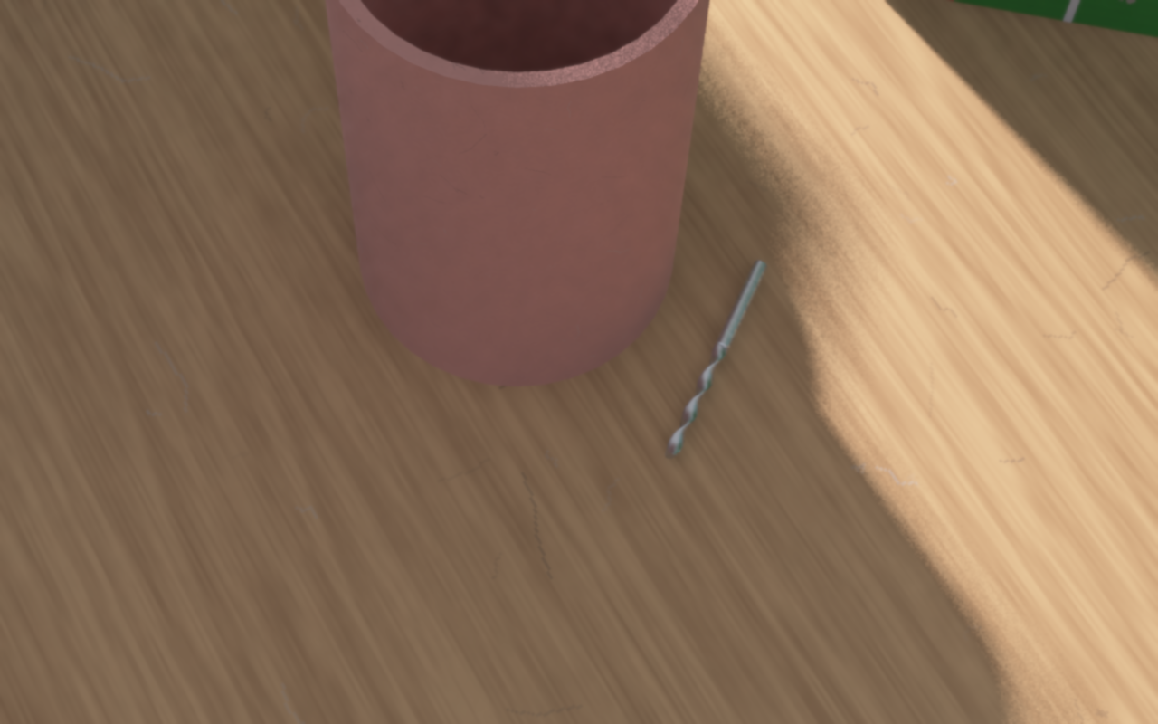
(1) What is the depth value of the spot at pixel column 408, row 400?
Solution: It's roughly 15.9 inches from the lens.
(2) How far is it from the spot at pixel column 682, row 210 over to the spot at pixel column 384, row 292?
Solution: About 2.8 inches.
(3) Estimate how far from the lens the spot at pixel column 1115, row 16 is.
Solution: Close to 17.7 inches.
(4) Need depth of the spot at pixel column 384, row 292 from the camera.
Solution: Roughly 15.7 inches from the viewpoint.
(5) Give the depth of the spot at pixel column 682, row 210 relative to the camera.
Solution: 16.8 inches from the camera.
(6) From this vantage point, how far off is the spot at pixel column 563, row 57?
Solution: I'd say 16.2 inches.
